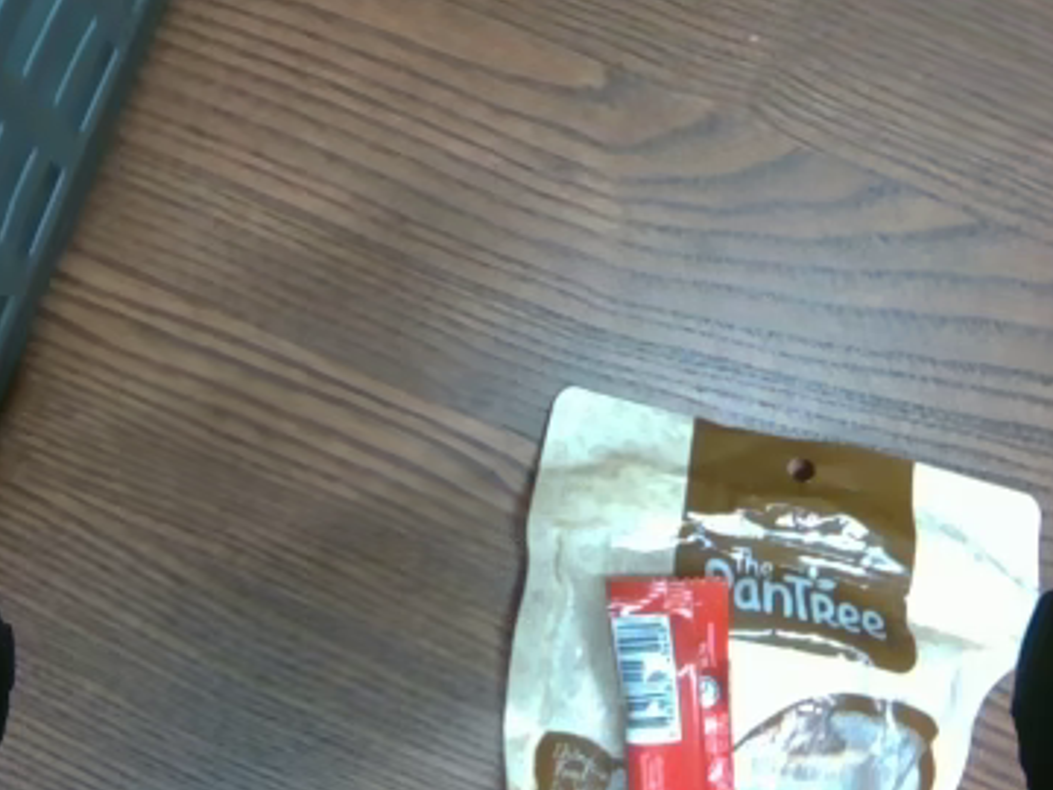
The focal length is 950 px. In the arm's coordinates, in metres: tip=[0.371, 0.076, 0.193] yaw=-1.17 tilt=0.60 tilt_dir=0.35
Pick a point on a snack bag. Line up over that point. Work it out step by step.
Snack bag: at (876, 554)
Going straight down, the gripper lands at: (469, 514)
Gap right in the picture: about 0.118 m
Gap up in the picture: about -0.010 m
Picture right, in the arm's axes = (cos(yaw), sin(yaw)) = (cos(-1.17), sin(-1.17)) = (0.390, -0.921)
Picture up, in the arm's axes = (-sin(yaw), cos(yaw)) = (0.921, 0.390)
Move = gap right * picture right + gap up * picture up = 0.118 * (0.390, -0.921) + (-0.010) * (0.921, 0.390) = (0.037, -0.113) m
New position = tip + move = (0.371, 0.076) + (0.037, -0.113) = (0.408, -0.037) m
Distance to move = sqrt(0.037^2 + (-0.113)^2) = 0.119 m
Lined up already (within 0.02 m)? 0.119 >= 0.02, so no
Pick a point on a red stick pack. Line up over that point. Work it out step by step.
Red stick pack: at (665, 610)
Going straight down, the gripper lands at: (469, 514)
Gap right in the picture: about 0.054 m
Gap up in the picture: about -0.024 m
Picture right, in the arm's axes = (cos(yaw), sin(yaw)) = (cos(-1.17), sin(-1.17)) = (0.390, -0.921)
Picture up, in the arm's axes = (-sin(yaw), cos(yaw)) = (0.921, 0.390)
Move = gap right * picture right + gap up * picture up = 0.054 * (0.390, -0.921) + (-0.024) * (0.921, 0.390) = (-0.001, -0.059) m
New position = tip + move = (0.371, 0.076) + (-0.001, -0.059) = (0.370, 0.017) m
Distance to move = sqrt((-0.001)^2 + (-0.059)^2) = 0.059 m
Lined up already (within 0.02 m)? 0.059 >= 0.02, so no
